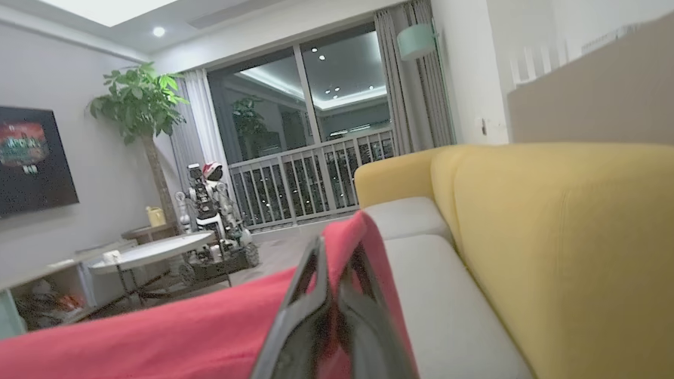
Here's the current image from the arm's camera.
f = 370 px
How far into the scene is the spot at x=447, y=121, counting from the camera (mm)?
3751 mm

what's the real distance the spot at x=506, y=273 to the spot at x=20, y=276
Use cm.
269.9 cm

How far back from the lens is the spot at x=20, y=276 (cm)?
215.7 cm

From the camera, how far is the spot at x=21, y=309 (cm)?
216.5 cm

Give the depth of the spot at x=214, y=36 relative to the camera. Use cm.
411.3 cm

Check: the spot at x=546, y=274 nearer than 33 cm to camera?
no

